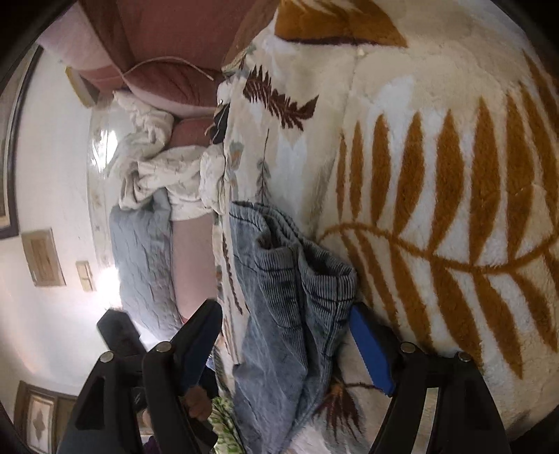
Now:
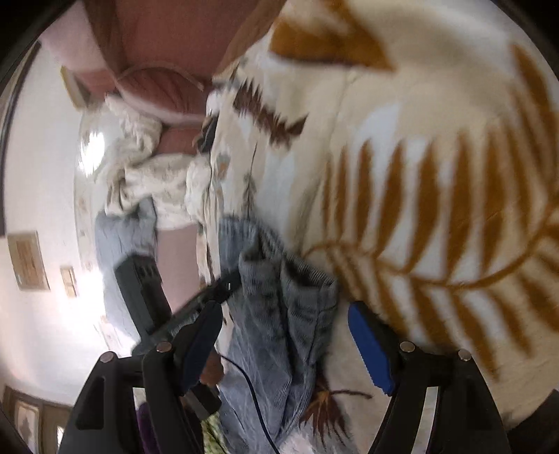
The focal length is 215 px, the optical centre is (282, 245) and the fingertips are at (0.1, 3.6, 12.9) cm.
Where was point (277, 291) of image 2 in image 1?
[295, 279]
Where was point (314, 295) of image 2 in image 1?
[332, 284]
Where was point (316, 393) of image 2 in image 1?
[330, 385]
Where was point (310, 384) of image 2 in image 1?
[327, 376]
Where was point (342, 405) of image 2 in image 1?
[356, 399]
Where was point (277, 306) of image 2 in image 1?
[295, 295]
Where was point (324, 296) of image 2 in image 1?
[343, 285]
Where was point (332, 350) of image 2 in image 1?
[349, 341]
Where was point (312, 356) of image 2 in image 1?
[328, 347]
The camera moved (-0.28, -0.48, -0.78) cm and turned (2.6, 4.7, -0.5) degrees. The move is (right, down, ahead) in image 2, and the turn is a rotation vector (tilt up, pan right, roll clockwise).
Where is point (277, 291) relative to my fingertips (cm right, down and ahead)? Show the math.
In image 1: (295, 279)
Lens distortion: small
Without the rotation = (295, 279) rotated by (-2.6, -4.7, 0.5) degrees = (277, 289)
Disparity in y = 289 − 291 = -2 px, too small to triangulate
Estimated depth ≈ 16.2 cm
Right of the camera = (x − centre x) × depth / focal length = (277 − 282) × 16.2 / 215 = -0.4 cm
Down from the camera = (y − centre y) × depth / focal length = (291 − 245) × 16.2 / 215 = 3.5 cm
From the fingertips = (right, down, depth) − fingertips = (-0.4, 3.5, 16.2) − (0.1, 3.6, 12.9) = (-0.5, -0.1, 3.3) cm
Is that point where the fingertips would close? no
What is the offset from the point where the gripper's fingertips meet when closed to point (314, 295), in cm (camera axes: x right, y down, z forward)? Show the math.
In image 1: (332, 284)
Lens distortion: small
Without the rotation = (332, 284) rotated by (-2.6, -4.7, 0.5) degrees = (314, 294)
Disparity in y = 294 − 295 = -1 px, too small to triangulate
Estimated depth ≈ 12.9 cm
Right of the camera = (x − centre x) × depth / focal length = (314 − 282) × 12.9 / 215 = 1.9 cm
Down from the camera = (y − centre y) × depth / focal length = (295 − 245) × 12.9 / 215 = 3.0 cm
From the fingertips = (right, down, depth) − fingertips = (1.9, 3.0, 12.9) − (0.1, 3.6, 12.9) = (1.8, -0.6, 0.0) cm
Is that point where the fingertips would close? yes
